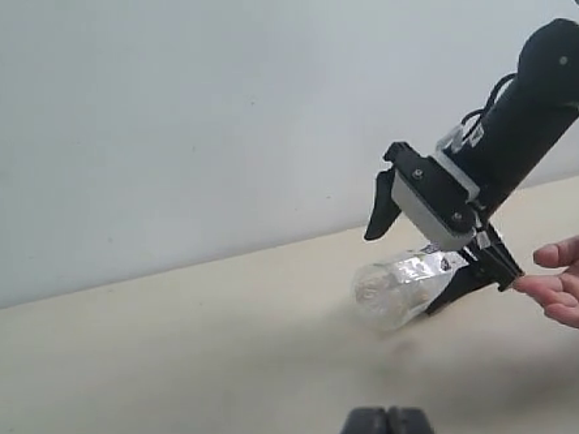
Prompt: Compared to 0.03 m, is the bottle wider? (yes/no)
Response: Yes

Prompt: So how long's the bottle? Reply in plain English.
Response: around 0.105 m

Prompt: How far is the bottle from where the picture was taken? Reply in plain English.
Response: About 0.578 m from the camera.

